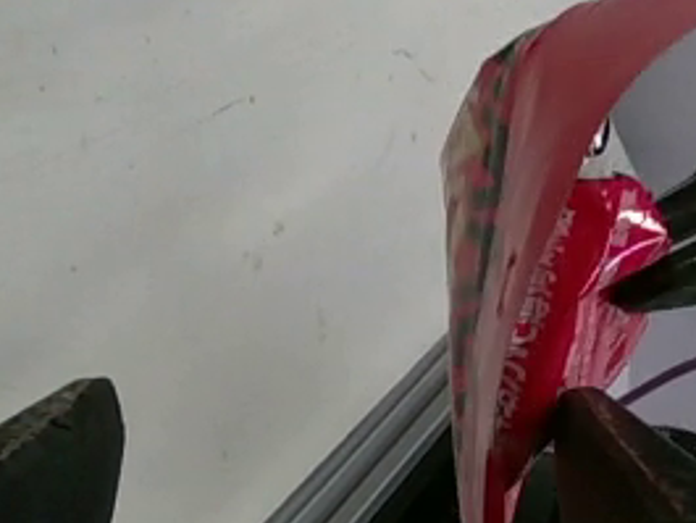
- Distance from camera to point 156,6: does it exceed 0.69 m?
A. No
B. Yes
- A
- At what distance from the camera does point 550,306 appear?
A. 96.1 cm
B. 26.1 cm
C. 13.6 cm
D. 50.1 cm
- C
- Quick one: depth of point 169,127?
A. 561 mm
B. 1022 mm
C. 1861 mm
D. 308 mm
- D
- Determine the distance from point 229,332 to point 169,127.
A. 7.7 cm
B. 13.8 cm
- A
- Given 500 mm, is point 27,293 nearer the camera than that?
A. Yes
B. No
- A
